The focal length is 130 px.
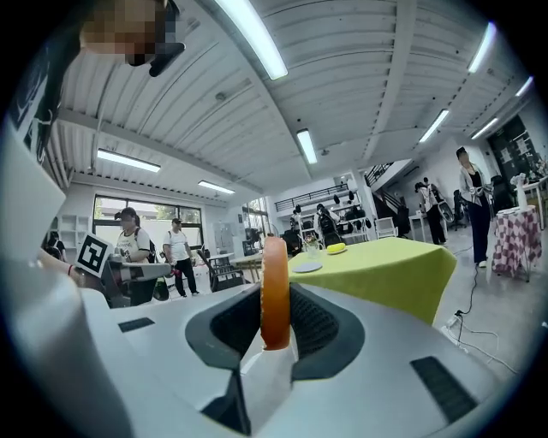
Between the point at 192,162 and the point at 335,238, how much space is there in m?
3.284

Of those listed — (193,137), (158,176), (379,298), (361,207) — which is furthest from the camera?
(361,207)

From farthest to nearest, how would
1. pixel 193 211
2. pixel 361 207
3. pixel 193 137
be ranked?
pixel 193 211 → pixel 361 207 → pixel 193 137

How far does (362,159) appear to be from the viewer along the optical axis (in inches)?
138.68

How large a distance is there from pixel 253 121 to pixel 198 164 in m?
1.525

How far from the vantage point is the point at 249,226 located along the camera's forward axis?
18.748 feet

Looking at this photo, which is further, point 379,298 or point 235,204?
point 235,204

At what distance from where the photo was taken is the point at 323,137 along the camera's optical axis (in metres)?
2.481

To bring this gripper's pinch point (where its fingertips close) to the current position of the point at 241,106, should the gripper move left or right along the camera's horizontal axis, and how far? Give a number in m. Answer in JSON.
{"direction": "left", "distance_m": 0.504}

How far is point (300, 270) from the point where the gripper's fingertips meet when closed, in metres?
0.559

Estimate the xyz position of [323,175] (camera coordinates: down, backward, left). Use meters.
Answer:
(-1.495, -4.107, -1.596)

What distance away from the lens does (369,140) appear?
2597mm

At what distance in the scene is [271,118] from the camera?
6.112 ft

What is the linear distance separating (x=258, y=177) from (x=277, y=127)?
1977 millimetres

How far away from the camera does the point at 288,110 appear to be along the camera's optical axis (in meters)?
1.754

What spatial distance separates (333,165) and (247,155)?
2764mm

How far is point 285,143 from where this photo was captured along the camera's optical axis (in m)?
2.569

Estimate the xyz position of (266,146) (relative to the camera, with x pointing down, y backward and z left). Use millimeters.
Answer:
(-1598, -2594, 203)

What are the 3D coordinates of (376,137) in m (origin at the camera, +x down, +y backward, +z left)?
(-1.977, -2.313, -2.394)

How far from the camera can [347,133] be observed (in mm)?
2361

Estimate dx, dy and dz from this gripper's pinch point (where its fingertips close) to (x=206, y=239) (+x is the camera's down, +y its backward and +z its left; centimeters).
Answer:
(67.8, -443.5, 262.2)

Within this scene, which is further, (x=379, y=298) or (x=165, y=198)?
(x=165, y=198)

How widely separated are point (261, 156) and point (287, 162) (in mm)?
798

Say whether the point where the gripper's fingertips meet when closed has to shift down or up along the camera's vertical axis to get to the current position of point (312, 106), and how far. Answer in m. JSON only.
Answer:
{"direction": "up", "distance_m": 1.931}

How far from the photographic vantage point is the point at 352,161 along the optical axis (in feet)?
11.841

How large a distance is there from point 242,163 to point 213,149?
87.4cm

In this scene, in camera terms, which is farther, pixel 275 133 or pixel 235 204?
pixel 235 204
